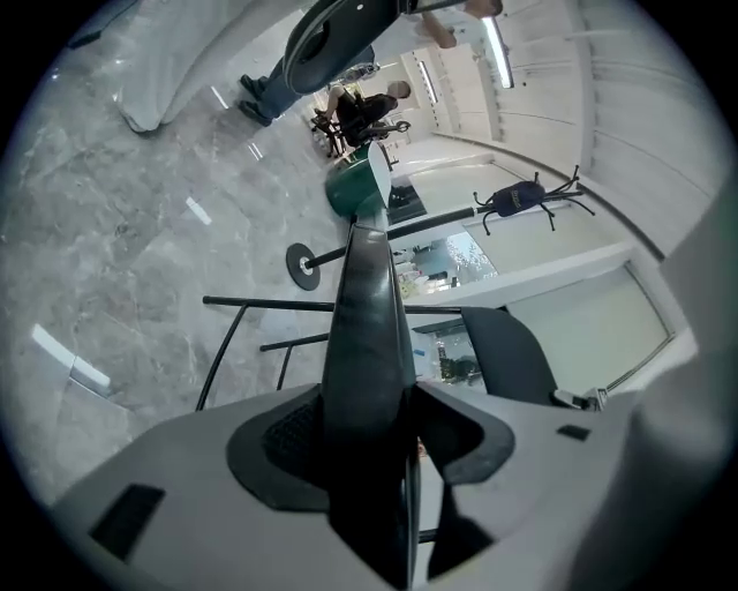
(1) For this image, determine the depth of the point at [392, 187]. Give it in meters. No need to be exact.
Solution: 2.71 meters
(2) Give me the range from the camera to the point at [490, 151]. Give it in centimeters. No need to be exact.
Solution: 224 centimeters
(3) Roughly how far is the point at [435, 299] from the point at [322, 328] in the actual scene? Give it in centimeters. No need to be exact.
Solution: 72 centimeters
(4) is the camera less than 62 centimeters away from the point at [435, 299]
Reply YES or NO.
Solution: NO
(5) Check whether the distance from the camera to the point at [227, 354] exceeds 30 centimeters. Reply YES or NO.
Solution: YES
